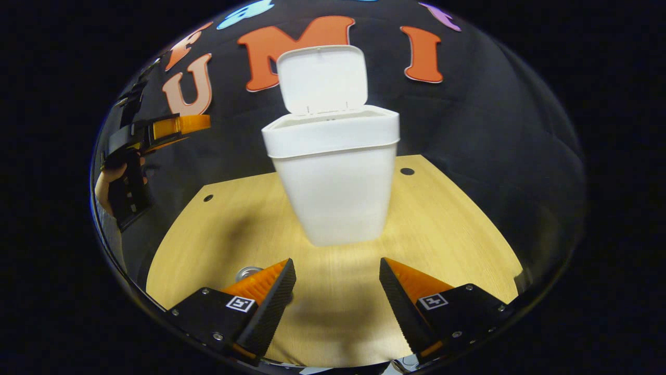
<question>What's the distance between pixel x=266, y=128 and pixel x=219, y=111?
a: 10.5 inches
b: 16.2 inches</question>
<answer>b: 16.2 inches</answer>
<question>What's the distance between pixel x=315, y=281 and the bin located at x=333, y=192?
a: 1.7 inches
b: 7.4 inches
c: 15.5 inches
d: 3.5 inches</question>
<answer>b: 7.4 inches</answer>
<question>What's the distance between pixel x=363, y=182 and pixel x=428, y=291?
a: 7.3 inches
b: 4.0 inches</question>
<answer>a: 7.3 inches</answer>
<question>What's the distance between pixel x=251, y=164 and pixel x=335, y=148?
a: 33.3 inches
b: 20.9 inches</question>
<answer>b: 20.9 inches</answer>
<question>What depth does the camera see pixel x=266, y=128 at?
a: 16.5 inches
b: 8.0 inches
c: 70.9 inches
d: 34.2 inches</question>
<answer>b: 8.0 inches</answer>
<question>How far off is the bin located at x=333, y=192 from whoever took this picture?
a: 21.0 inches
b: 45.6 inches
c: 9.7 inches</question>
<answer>c: 9.7 inches</answer>
